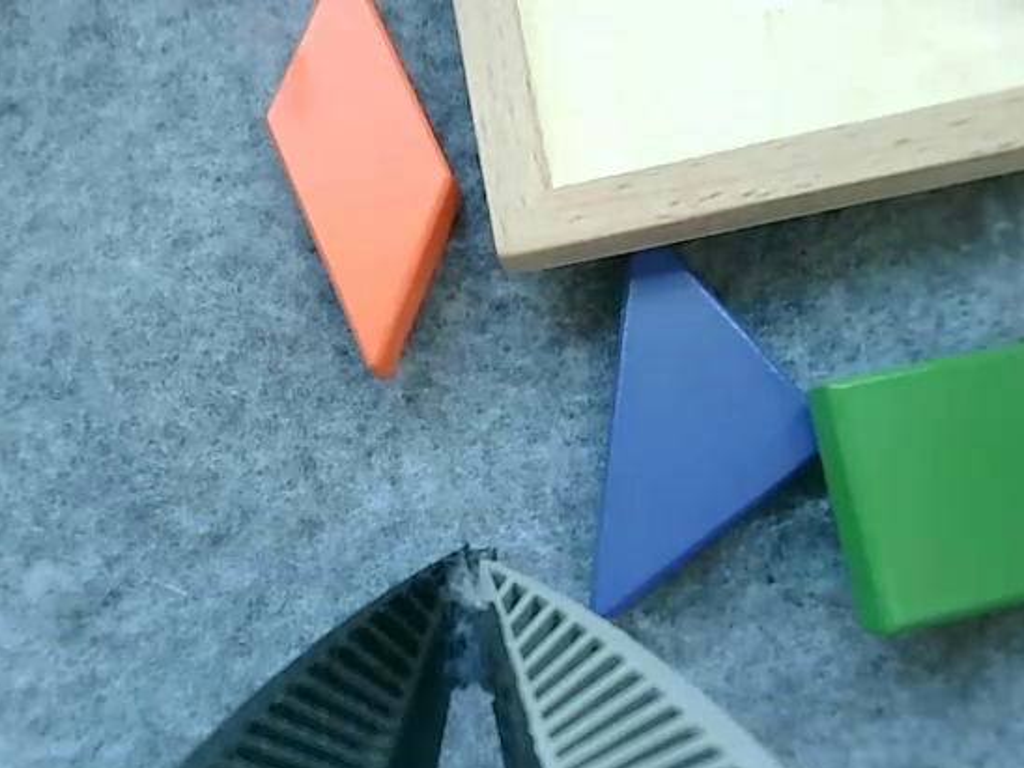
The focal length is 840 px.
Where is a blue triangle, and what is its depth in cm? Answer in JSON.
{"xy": [712, 428], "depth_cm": 12.5}
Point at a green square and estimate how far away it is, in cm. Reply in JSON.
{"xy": [953, 458], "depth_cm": 11.3}
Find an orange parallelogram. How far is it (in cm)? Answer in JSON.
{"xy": [363, 159], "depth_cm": 13.8}
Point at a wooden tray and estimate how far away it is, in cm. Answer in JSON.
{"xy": [641, 122], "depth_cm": 13.8}
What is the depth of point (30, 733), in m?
0.151
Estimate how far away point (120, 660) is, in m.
0.149
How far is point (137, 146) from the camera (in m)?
0.160
